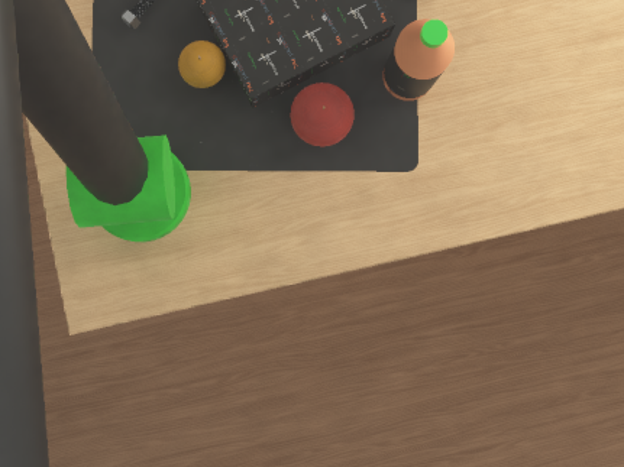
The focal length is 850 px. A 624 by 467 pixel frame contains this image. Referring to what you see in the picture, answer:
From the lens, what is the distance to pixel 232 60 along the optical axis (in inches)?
43.03

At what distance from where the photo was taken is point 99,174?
849 millimetres

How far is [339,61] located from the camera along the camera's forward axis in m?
1.147

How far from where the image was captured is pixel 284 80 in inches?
43.07

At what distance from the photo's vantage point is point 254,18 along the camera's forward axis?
1.097 m

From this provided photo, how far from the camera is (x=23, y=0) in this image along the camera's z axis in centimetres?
53.4

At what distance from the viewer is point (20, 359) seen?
0.459 m

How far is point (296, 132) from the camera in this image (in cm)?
111.1

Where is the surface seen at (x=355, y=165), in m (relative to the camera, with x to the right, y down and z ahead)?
(0.058, -0.092, 1.150)

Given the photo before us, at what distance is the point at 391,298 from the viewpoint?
189.8 centimetres
